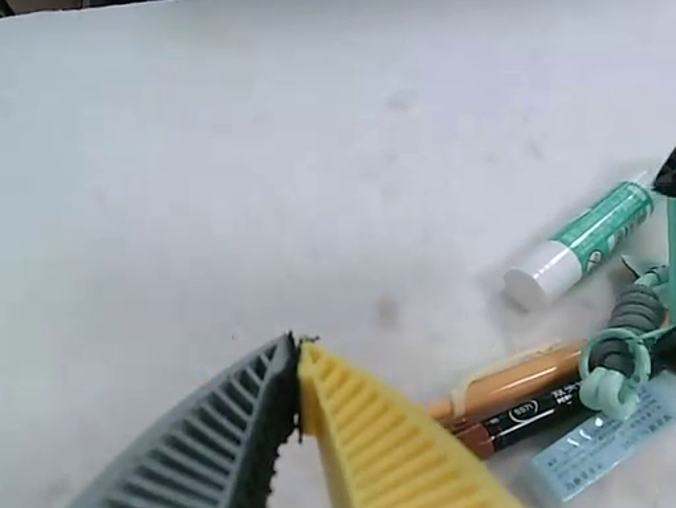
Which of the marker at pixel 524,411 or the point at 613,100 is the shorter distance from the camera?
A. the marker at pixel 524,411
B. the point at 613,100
A
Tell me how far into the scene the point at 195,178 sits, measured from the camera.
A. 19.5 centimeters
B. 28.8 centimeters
B
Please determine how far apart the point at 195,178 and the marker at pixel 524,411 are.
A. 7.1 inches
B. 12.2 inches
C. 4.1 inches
A
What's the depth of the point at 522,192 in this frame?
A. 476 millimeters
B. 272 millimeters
B
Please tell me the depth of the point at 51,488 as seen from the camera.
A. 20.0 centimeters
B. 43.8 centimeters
A
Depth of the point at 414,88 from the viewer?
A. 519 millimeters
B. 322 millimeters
B
